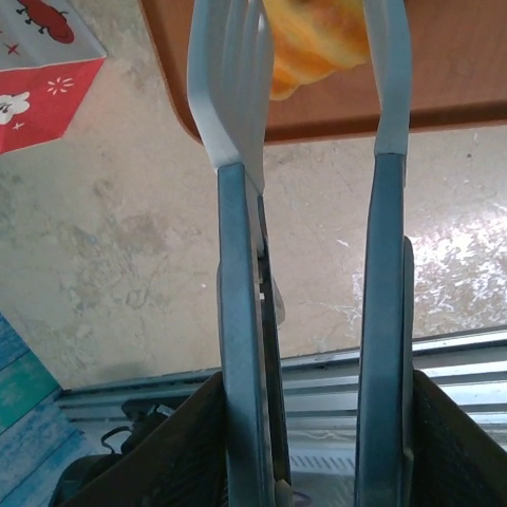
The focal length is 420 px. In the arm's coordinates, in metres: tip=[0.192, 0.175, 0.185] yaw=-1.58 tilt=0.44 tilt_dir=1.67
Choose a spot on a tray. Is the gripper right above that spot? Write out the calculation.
Tray: pixel (495, 62)
Where the gripper would land: (318, 392)
Error right in the image ~ 0.014 m
Error up in the image ~ 0.053 m
Image right, in the arm's axes = (cos(yaw), sin(yaw)) = (cos(-1.58), sin(-1.58)) = (-0.009, -1.000)
Image up, in the arm's axes = (-sin(yaw), cos(yaw)) = (1.000, -0.009)
Move = error right * image right + error up * image up = 0.014 * (-0.009, -1.000) + 0.053 * (1.000, -0.009) = (0.053, -0.014) m
Target = tip + move = (0.192, 0.175) + (0.053, -0.014) = (0.245, 0.161) m
Length of the move = sqrt(0.053**2 + (-0.014)**2) = 0.055 m
Lined up (within 0.02 m)? 0.055 >= 0.02, so no
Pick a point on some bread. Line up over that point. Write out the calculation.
Bread: pixel (319, 34)
Where the gripper would land: (318, 392)
Error right in the image ~ -0.060 m
Error up in the image ~ 0.066 m
Image right, in the arm's axes = (cos(yaw), sin(yaw)) = (cos(-1.58), sin(-1.58)) = (-0.009, -1.000)
Image up, in the arm's axes = (-sin(yaw), cos(yaw)) = (1.000, -0.009)
Move = error right * image right + error up * image up = -0.060 * (-0.009, -1.000) + 0.066 * (1.000, -0.009) = (0.067, 0.059) m
Target = tip + move = (0.192, 0.175) + (0.067, 0.059) = (0.259, 0.234) m
Length of the move = sqrt(0.067**2 + 0.059**2) = 0.089 m
Already lined up (within 0.02 m)? 0.089 >= 0.02, so no
